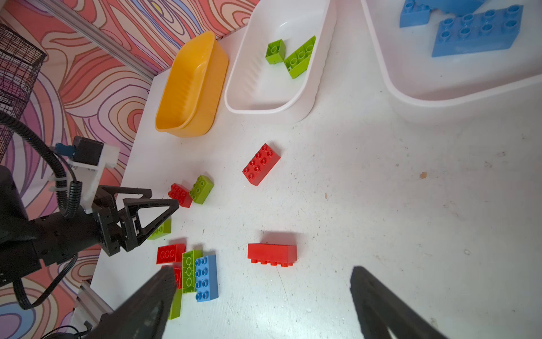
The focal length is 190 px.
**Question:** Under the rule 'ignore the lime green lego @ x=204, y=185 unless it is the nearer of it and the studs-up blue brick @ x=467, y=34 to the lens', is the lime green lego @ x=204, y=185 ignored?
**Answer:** Yes.

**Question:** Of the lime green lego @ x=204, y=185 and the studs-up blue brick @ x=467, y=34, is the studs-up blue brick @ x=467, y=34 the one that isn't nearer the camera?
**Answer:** No.

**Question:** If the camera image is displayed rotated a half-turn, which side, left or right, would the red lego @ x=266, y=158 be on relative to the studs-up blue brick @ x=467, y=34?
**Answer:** Right.

